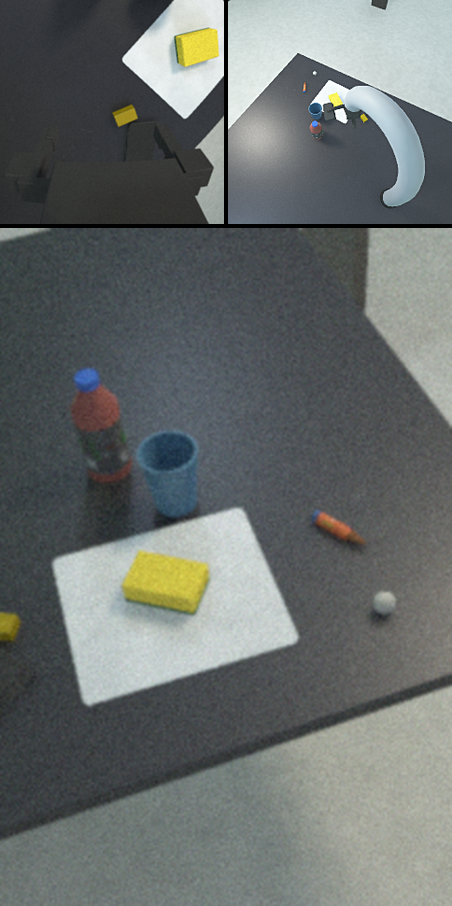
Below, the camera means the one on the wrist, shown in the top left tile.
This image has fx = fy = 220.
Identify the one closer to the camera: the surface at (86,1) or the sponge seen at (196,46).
Pretty sure it's the surface at (86,1).
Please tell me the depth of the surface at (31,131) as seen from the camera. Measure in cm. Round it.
I'd estimate 44 centimeters.
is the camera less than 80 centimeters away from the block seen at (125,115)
yes
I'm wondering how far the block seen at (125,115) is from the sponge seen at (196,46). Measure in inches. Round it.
About 8 inches.
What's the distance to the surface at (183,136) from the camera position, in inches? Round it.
Around 21 inches.
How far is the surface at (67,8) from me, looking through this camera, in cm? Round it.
Looks like 34 centimeters.
